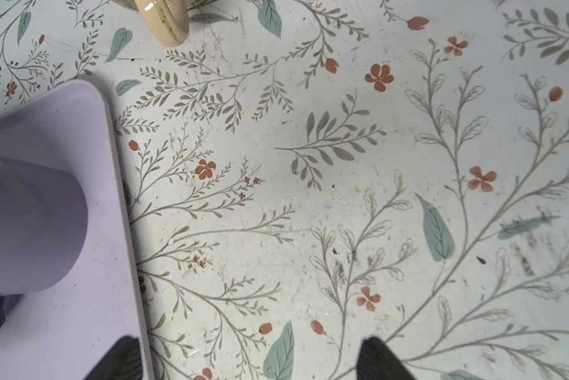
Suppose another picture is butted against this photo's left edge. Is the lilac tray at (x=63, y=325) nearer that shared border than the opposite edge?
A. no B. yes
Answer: B
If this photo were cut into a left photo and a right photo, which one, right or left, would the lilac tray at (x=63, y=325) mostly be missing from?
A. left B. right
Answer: B
